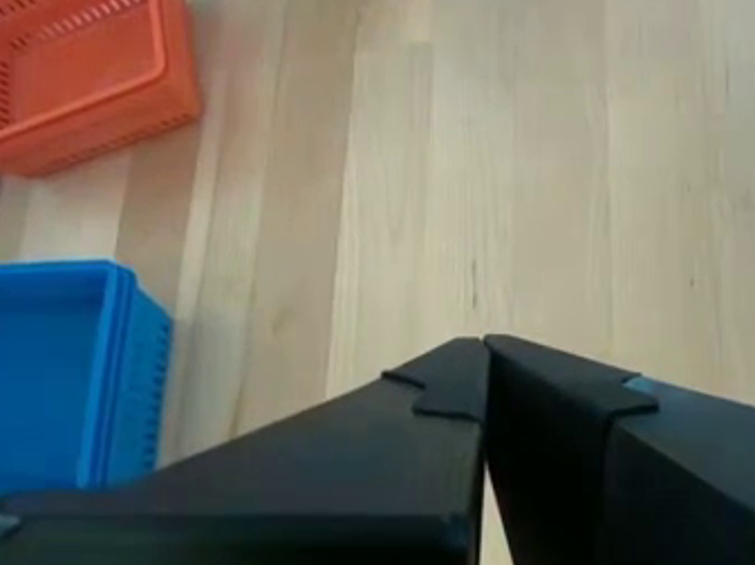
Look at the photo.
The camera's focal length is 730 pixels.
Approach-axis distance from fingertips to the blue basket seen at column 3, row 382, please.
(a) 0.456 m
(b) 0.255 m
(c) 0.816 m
(b) 0.255 m

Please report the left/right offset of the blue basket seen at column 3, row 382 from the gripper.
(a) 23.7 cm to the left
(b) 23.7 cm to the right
(a) 23.7 cm to the left

